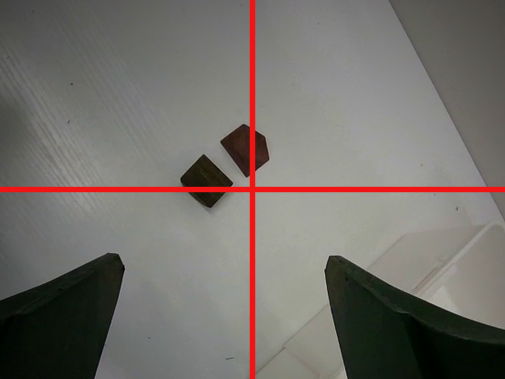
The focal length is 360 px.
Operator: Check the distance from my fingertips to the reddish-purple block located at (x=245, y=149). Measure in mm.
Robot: 183 mm
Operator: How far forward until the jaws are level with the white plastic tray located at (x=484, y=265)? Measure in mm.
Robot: 107 mm
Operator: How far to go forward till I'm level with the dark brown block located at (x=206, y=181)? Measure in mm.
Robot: 133 mm
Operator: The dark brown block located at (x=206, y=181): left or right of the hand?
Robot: Left
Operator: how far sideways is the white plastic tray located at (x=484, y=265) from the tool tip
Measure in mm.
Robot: 248 mm to the right
